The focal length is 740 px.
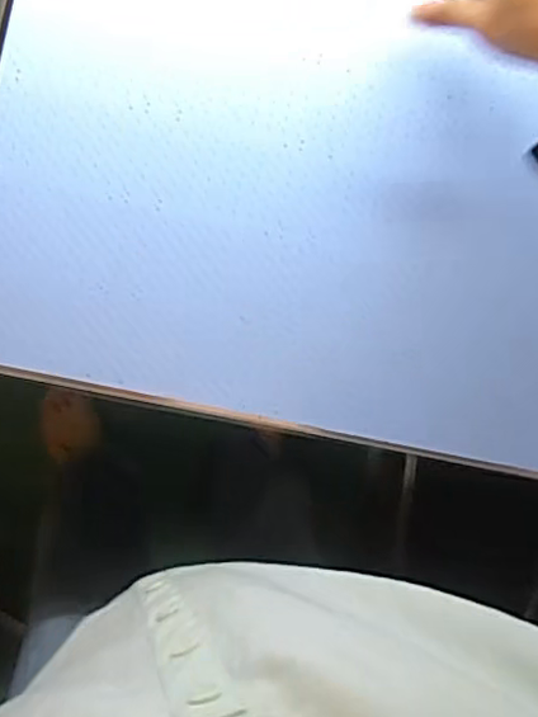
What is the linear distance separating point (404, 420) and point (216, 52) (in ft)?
1.006

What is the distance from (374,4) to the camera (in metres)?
0.552

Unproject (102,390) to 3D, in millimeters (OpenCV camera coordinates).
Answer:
(-122, 21, 541)

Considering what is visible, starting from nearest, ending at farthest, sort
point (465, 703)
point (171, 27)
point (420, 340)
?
point (465, 703) → point (171, 27) → point (420, 340)

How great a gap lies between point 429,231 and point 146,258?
0.214 meters

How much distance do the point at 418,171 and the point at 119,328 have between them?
0.831 ft

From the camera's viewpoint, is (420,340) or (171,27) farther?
(420,340)

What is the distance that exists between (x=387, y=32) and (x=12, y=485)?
948mm

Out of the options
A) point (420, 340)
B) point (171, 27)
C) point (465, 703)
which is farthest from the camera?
point (420, 340)

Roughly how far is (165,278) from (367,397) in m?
0.175

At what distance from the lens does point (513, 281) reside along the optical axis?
0.557 m

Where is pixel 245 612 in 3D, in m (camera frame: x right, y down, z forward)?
(-0.012, 0.117, 0.365)

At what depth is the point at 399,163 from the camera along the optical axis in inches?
22.02

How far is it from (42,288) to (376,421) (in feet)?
0.866

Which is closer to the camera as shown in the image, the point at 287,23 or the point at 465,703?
the point at 465,703

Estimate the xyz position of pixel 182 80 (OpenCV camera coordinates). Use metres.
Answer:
(-0.064, -0.204, 0.522)

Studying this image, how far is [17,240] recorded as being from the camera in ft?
1.690

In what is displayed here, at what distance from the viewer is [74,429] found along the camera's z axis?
48.84 inches

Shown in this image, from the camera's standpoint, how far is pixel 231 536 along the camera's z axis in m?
0.967

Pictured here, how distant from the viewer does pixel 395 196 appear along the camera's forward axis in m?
0.561

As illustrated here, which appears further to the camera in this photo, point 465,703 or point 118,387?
point 118,387

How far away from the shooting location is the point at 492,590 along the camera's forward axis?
716mm

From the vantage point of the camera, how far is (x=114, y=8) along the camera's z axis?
508mm
